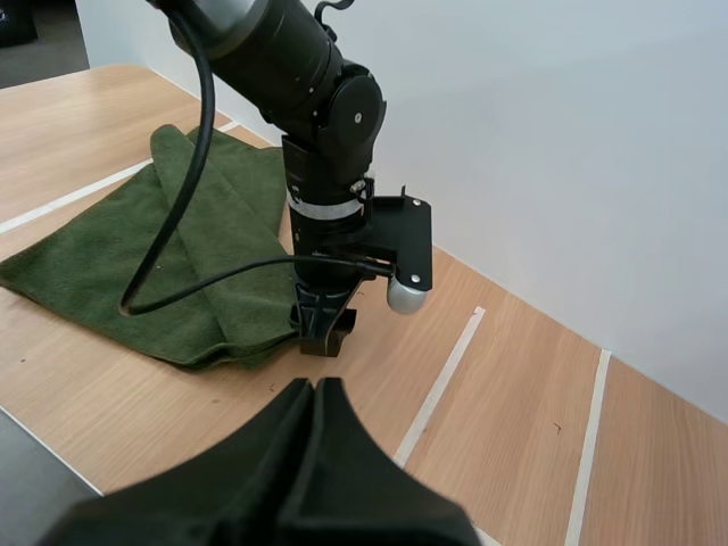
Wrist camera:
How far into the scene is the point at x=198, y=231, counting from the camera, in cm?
47.4
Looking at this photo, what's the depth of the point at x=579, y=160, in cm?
45.2
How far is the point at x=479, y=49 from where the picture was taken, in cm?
44.1
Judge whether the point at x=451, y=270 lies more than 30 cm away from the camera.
Yes.
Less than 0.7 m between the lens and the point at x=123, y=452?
Yes.
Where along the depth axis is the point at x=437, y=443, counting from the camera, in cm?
41.3
